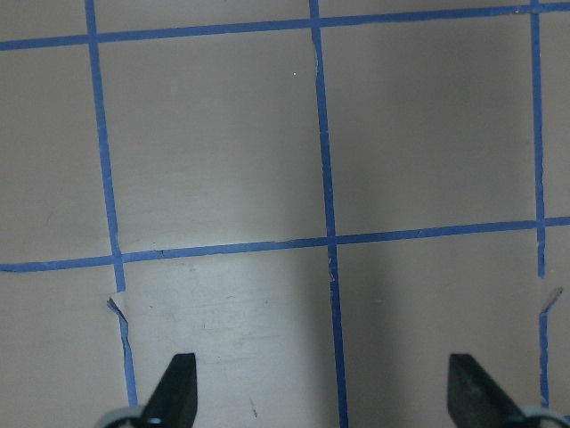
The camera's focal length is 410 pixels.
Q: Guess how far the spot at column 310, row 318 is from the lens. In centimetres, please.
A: 47.5 cm.
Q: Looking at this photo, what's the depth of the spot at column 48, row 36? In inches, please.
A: 17.3 in.
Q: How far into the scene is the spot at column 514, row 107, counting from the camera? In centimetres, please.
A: 46.1 cm.
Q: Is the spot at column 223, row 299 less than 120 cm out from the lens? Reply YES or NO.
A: YES.
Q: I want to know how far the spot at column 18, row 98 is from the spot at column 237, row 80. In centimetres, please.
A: 23.8 cm.
